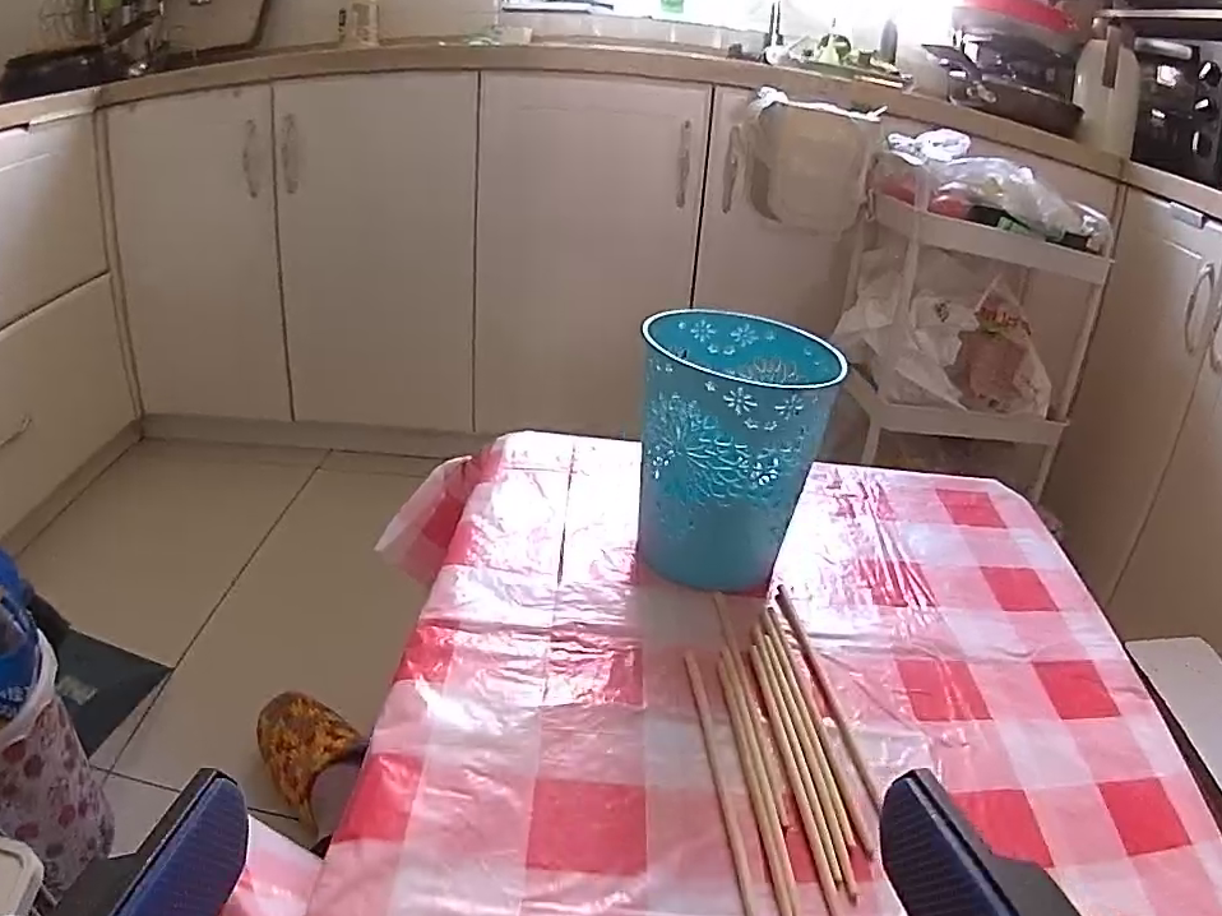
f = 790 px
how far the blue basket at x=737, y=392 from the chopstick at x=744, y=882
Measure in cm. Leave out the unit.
26.1
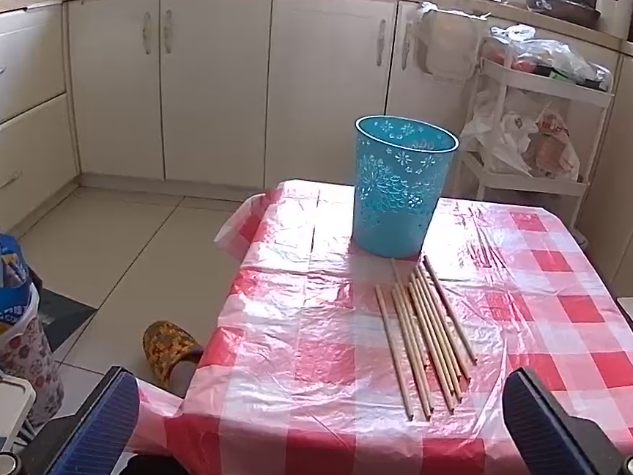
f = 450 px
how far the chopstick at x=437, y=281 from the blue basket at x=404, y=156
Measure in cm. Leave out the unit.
16.1
